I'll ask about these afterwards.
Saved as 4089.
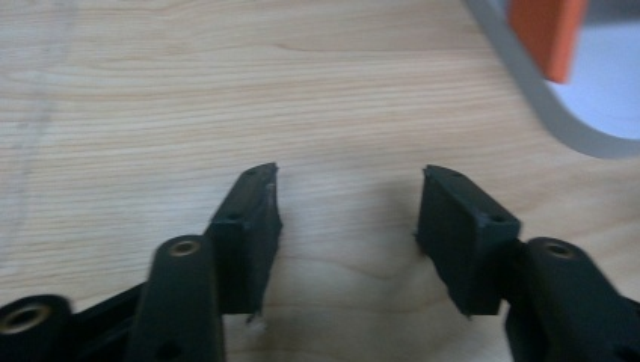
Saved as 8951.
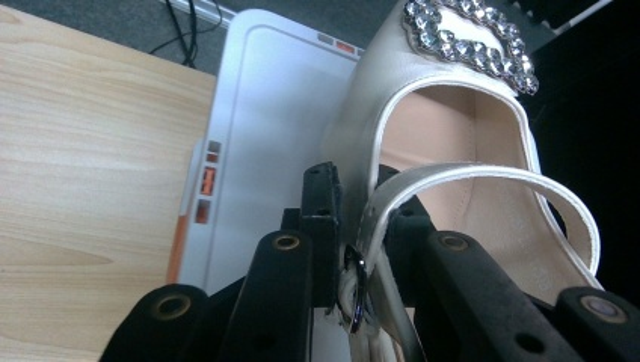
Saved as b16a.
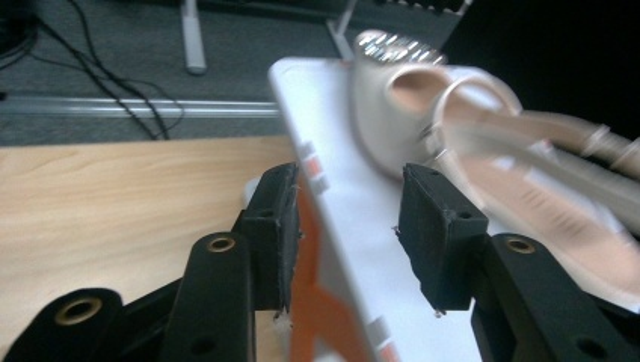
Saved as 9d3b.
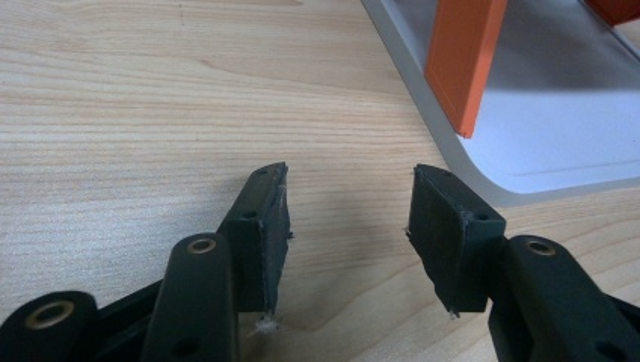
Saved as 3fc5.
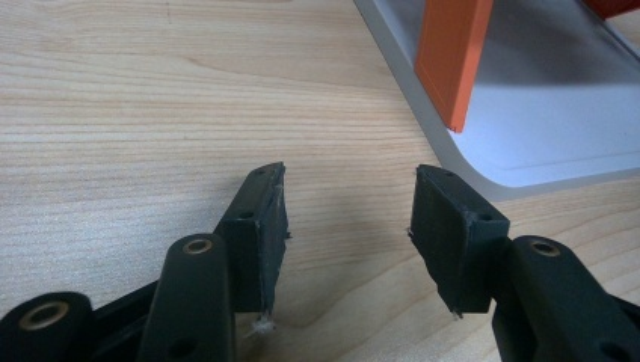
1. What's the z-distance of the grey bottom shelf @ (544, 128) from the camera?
17.1 cm
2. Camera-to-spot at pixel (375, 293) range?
10.7 cm
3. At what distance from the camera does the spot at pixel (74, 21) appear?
12.8 cm
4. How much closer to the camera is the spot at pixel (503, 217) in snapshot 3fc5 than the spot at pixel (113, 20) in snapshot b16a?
126.9 cm
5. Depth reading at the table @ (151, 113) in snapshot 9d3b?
11.7 cm
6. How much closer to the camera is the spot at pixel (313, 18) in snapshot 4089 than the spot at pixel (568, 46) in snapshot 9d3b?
7.7 cm
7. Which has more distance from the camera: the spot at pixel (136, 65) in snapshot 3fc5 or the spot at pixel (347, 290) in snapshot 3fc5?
the spot at pixel (136, 65) in snapshot 3fc5
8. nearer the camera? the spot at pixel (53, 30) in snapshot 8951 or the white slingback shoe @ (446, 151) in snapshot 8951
the white slingback shoe @ (446, 151) in snapshot 8951
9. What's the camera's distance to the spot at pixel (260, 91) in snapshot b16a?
135.8 cm
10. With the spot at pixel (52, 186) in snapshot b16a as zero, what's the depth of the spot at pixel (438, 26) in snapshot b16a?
179.1 cm
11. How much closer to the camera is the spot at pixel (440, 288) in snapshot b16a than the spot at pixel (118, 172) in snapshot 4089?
3.9 cm
